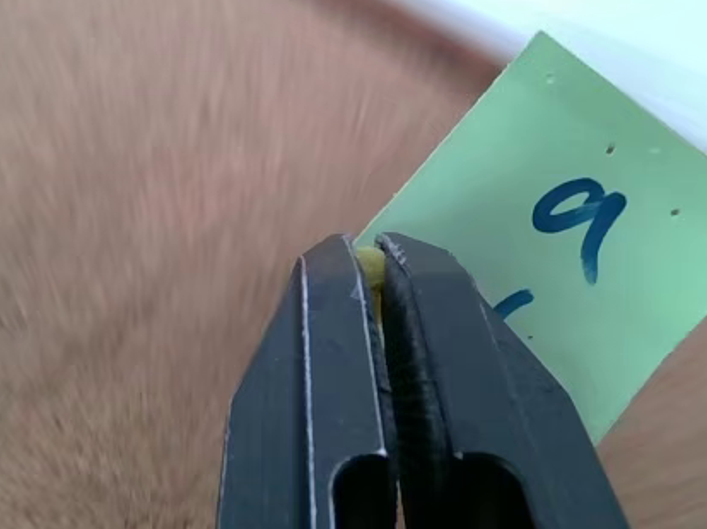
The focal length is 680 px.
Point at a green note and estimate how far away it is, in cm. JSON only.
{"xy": [586, 219], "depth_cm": 10.2}
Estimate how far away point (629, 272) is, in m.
0.101
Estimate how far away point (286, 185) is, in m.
0.169
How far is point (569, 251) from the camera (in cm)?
10.3
